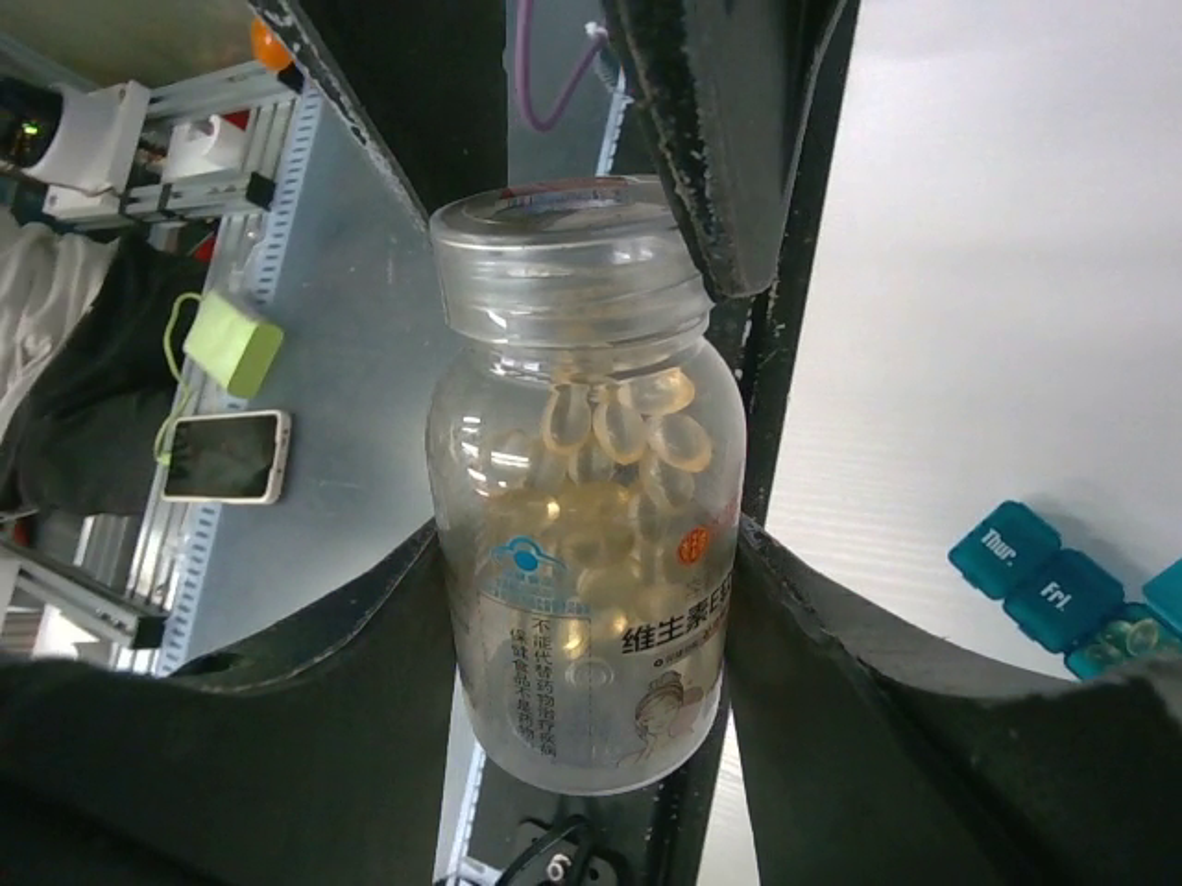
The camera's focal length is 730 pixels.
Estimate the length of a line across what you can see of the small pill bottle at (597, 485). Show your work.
Physical size ≈ 4.8 cm
Edges: (431, 485), (741, 485)
Size in pixels = 741 - 431 = 310 px
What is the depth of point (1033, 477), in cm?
32.8
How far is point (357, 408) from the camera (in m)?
0.573
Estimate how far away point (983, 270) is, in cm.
35.6
